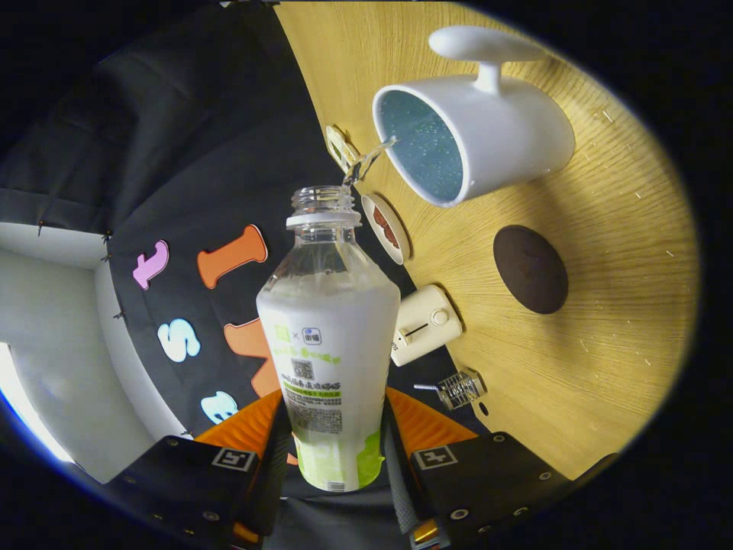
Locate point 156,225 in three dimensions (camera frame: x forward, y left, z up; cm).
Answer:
(84.1, 96.4, 28.3)

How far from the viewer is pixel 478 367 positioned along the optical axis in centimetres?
43.1

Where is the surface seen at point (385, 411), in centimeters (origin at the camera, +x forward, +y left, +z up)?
(11.1, -1.2, -8.0)

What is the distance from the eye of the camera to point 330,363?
8.6 cm

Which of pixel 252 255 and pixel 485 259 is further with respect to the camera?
pixel 252 255

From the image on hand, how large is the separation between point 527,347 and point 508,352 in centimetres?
5.9

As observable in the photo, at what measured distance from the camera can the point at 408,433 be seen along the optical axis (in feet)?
0.285

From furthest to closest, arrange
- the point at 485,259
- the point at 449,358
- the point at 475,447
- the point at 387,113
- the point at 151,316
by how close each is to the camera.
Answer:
the point at 151,316, the point at 449,358, the point at 485,259, the point at 387,113, the point at 475,447

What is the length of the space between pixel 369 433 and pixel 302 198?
0.426 ft

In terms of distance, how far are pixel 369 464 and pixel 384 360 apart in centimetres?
8.3

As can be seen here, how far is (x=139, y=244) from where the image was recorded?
84.5cm

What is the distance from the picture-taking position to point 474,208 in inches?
8.68

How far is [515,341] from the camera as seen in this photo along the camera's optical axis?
0.255 metres

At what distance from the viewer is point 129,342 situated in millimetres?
1004

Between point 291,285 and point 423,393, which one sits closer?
point 291,285

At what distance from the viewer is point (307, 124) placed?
81.8 centimetres

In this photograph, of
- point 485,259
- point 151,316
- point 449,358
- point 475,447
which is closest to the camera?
point 475,447

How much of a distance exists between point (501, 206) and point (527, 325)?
141 mm

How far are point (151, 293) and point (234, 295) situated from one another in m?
0.502

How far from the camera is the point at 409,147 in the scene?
0.113 metres

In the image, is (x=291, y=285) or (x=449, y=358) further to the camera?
(x=449, y=358)

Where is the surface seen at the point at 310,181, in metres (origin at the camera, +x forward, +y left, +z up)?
(0.798, 0.185, 0.375)

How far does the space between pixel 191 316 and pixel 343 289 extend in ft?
3.163
